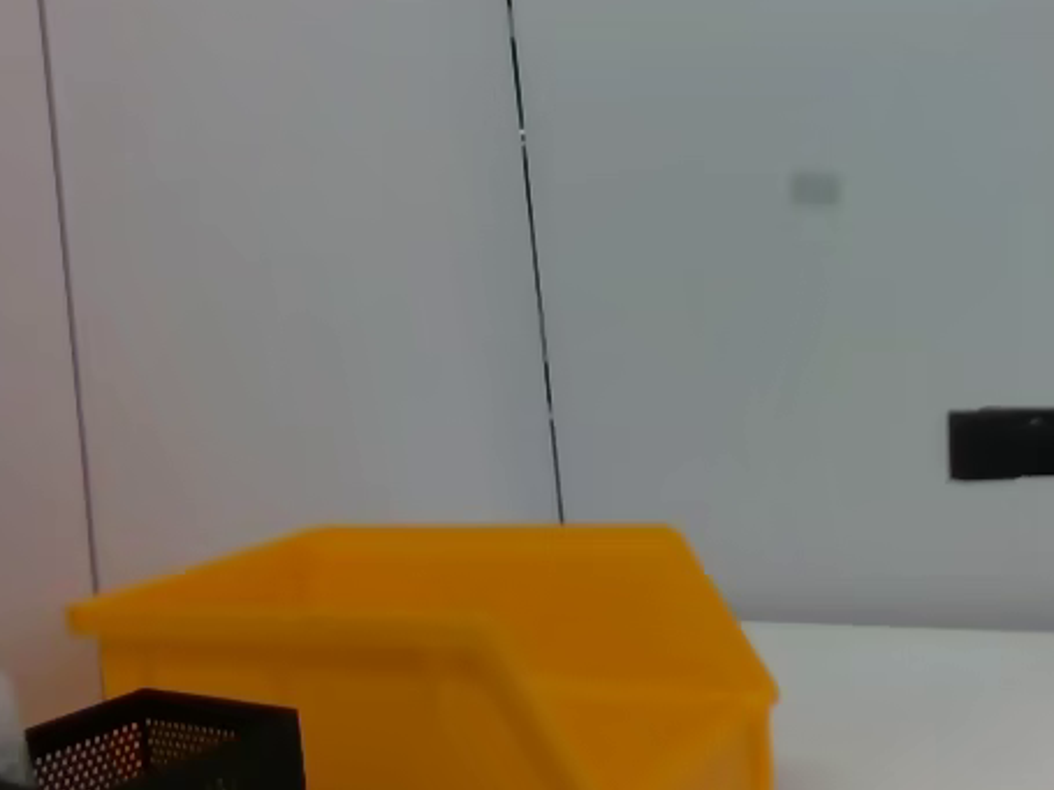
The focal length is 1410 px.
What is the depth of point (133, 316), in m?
0.64
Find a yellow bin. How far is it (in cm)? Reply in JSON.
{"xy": [450, 659], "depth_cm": 43.1}
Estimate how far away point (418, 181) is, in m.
0.85
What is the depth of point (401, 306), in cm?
81.7
